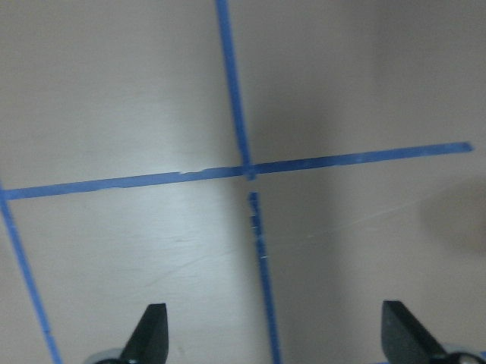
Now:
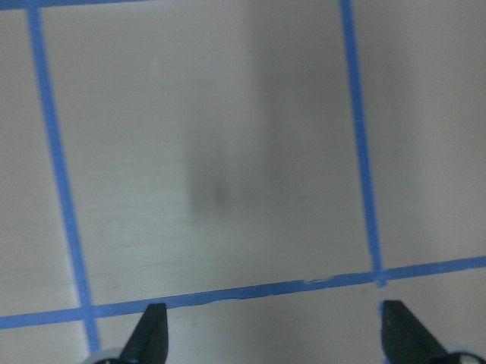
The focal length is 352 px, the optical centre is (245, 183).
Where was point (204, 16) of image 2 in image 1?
out of view
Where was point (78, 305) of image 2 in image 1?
out of view
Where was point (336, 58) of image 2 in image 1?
out of view
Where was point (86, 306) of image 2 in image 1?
out of view
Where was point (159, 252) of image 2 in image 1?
out of view
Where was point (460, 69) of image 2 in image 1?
out of view
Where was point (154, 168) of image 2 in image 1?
out of view
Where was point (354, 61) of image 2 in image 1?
out of view
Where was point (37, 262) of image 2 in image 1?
out of view
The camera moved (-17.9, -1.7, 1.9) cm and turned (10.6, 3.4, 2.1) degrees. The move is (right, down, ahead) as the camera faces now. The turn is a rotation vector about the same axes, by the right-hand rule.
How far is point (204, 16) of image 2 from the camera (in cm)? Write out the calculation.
Match in image 1: out of view, so can't triangulate
Depth ≈ 27.2 cm
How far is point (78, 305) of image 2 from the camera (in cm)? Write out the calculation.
Match in image 1: out of view, so can't triangulate
Depth ≈ 27.7 cm
